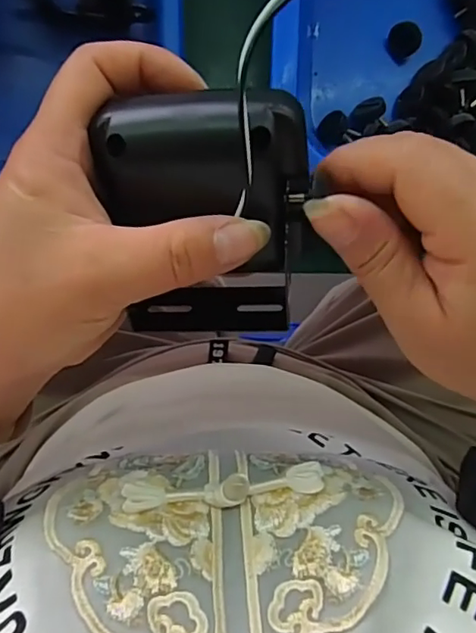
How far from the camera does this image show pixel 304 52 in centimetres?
27.2

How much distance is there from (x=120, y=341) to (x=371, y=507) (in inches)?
12.02

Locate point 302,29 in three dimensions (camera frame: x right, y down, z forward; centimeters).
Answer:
(3.3, -14.7, 27.0)

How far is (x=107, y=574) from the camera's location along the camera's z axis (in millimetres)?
191

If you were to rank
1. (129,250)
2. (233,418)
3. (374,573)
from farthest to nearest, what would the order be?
1. (233,418)
2. (374,573)
3. (129,250)

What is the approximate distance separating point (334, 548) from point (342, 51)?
233 mm

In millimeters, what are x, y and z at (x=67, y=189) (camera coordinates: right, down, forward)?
(-53, -40, 172)

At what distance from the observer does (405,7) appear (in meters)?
0.279

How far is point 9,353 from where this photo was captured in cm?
17.9

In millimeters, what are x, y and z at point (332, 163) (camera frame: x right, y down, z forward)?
(31, -50, 177)

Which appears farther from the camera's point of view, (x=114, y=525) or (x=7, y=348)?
(x=114, y=525)

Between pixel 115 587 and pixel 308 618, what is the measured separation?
0.209 feet

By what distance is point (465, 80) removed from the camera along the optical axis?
0.267 m

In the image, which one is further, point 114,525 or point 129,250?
point 114,525

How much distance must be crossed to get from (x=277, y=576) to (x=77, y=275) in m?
0.123

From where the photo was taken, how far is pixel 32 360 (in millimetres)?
182

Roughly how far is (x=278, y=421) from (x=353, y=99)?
174 mm

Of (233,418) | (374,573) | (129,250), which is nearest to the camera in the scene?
(129,250)

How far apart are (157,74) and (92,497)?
15.6 centimetres

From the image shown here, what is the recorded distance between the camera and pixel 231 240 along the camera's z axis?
0.175m

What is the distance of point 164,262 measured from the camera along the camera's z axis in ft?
0.557

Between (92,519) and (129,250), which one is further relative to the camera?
(92,519)

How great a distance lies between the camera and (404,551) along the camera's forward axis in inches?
7.68
